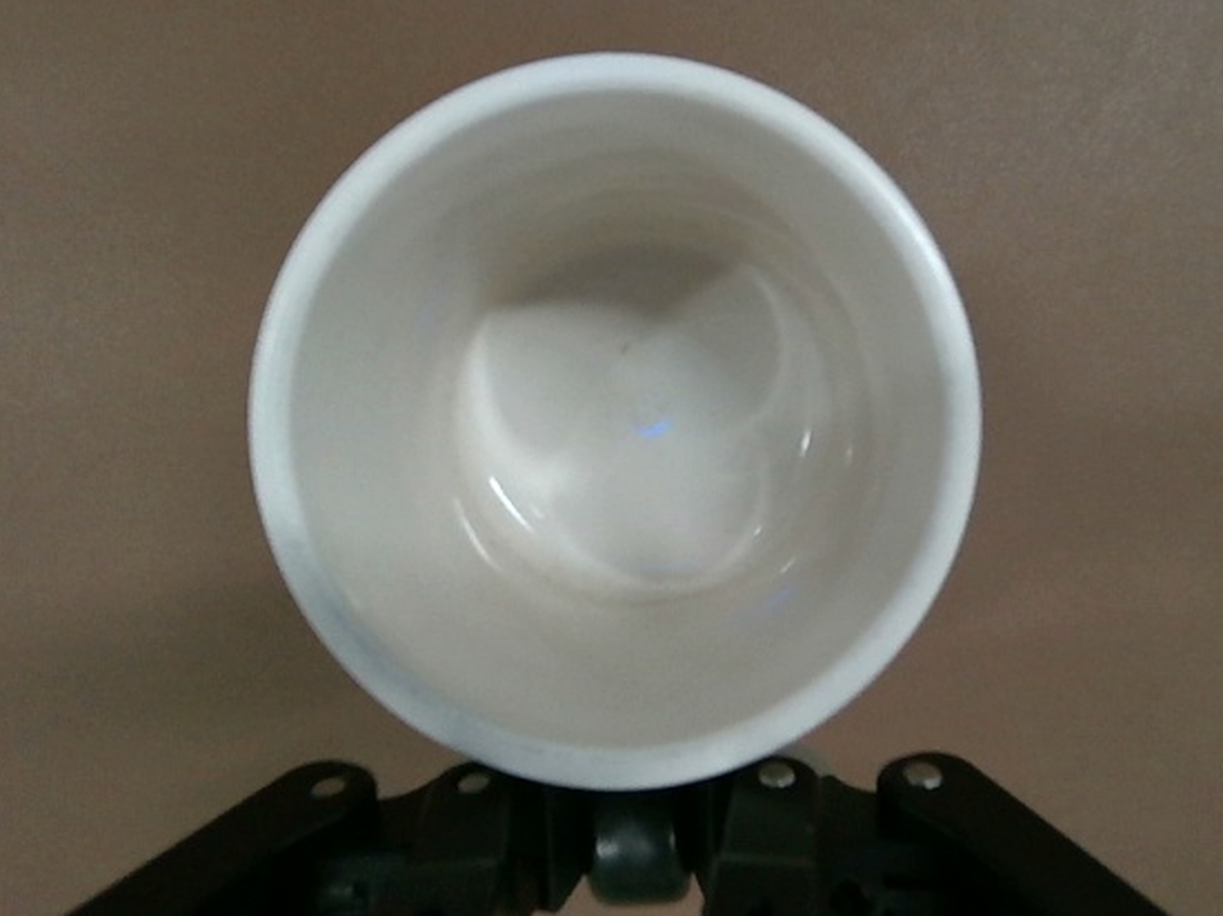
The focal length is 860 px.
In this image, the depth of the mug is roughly 0.176 m.
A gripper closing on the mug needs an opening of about 0.093 m.
